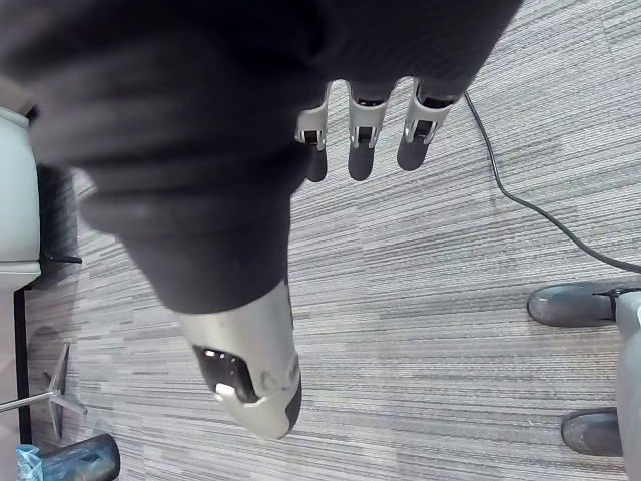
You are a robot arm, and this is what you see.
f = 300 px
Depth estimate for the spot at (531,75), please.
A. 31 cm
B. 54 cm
B.
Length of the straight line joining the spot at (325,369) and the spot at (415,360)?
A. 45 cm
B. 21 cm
B.
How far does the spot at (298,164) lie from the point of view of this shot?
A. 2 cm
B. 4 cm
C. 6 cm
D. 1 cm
C.
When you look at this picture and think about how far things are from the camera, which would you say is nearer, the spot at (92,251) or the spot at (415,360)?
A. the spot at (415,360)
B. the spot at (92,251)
A.
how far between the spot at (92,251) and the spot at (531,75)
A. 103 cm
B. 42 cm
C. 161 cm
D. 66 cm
C.
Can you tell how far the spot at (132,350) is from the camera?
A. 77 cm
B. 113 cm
B.
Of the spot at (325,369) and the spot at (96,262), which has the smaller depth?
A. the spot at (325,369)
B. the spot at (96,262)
A.
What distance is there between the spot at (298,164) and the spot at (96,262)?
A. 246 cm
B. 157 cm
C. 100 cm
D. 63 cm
B.
